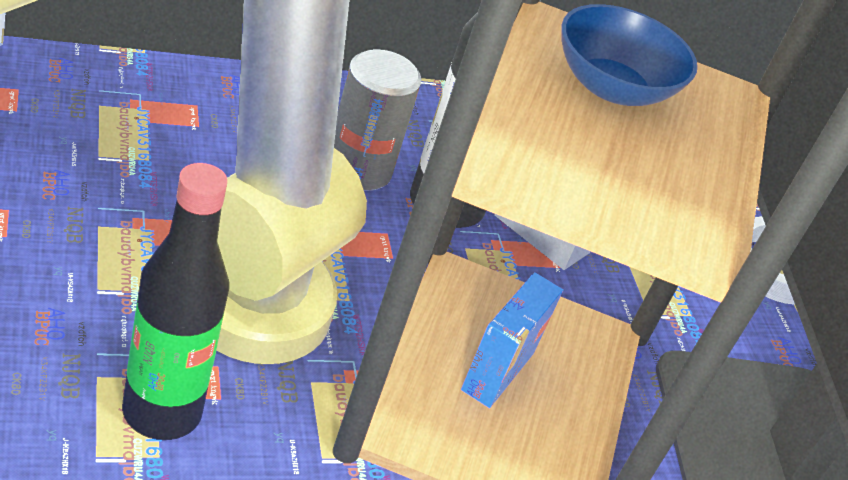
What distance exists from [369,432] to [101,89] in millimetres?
460

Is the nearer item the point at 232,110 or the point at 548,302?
the point at 548,302

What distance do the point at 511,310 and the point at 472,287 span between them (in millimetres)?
131

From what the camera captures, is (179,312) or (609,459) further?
(609,459)

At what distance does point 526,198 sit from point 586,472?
0.30m

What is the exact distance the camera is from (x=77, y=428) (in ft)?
2.96

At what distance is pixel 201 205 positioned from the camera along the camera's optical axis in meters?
0.78

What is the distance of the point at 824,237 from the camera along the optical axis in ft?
3.31

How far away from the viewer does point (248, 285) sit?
0.94 m

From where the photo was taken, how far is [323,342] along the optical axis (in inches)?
40.38

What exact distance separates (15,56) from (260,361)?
432 millimetres

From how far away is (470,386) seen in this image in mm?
1001

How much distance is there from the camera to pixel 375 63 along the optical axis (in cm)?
112.1

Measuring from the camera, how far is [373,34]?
2747mm

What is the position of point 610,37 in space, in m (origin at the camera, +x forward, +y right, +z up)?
(0.909, 0.136, 0.148)

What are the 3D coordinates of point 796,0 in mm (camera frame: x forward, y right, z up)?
(3399, 1018, 654)

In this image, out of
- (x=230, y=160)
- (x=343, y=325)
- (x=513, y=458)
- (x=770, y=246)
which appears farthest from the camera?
(x=230, y=160)

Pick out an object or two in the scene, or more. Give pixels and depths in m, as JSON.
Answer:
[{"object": "box", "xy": [511, 339], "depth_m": 0.952}, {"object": "bowl", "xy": [626, 55], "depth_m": 0.910}]
